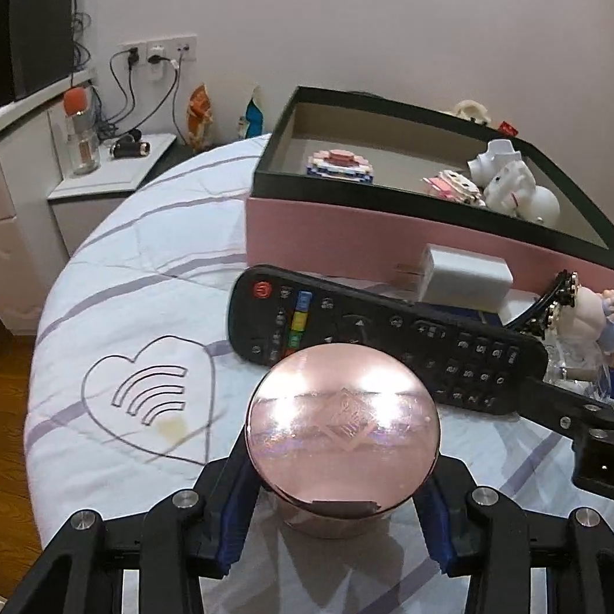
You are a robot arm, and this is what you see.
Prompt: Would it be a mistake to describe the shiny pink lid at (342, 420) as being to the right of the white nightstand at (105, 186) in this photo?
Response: No

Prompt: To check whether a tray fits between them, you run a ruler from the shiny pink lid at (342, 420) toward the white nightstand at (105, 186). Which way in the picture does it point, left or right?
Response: Left

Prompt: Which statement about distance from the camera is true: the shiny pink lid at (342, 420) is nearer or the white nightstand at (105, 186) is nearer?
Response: The shiny pink lid is nearer

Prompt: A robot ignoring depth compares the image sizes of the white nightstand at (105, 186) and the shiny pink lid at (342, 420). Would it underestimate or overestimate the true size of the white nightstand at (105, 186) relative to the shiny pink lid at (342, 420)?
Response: Underestimate

